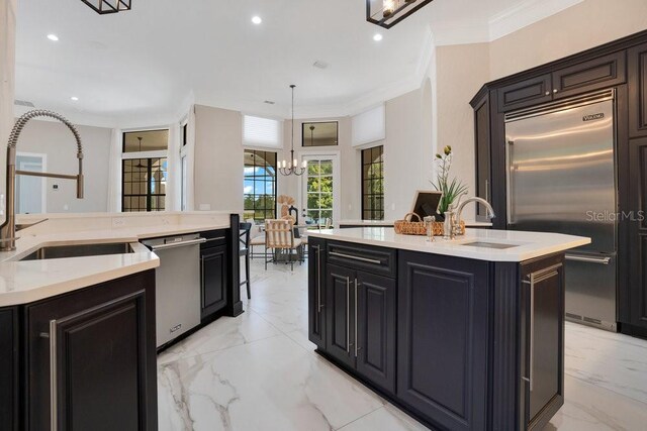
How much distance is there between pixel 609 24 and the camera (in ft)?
9.71

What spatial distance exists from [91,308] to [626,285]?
361 centimetres

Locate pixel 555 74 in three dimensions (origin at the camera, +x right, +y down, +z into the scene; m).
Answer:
(2.16, -1.32, 2.92)

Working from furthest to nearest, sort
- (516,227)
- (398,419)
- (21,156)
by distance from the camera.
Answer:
(21,156), (516,227), (398,419)

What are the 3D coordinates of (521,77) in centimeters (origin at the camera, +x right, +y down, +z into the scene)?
(199, -139, 315)

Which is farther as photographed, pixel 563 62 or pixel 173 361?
pixel 563 62

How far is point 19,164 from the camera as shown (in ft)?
23.0

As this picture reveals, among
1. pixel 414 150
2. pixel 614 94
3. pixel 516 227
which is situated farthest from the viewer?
pixel 414 150

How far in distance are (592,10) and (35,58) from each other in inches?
289

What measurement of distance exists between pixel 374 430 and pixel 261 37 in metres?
4.60

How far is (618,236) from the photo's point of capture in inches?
104

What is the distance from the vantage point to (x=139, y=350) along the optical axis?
1.08 m

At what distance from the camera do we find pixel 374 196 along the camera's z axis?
21.7ft

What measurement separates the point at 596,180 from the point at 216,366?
11.3 feet

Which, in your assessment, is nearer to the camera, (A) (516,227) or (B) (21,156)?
(A) (516,227)

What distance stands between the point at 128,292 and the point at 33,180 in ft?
28.6

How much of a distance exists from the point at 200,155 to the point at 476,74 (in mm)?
5001

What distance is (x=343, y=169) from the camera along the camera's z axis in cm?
696

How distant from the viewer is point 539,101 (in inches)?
119

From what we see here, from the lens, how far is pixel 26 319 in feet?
2.43

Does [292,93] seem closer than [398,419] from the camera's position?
No

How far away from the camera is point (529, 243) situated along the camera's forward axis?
152 centimetres

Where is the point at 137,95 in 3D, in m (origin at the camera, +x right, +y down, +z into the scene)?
(-3.79, -2.46, 6.39)
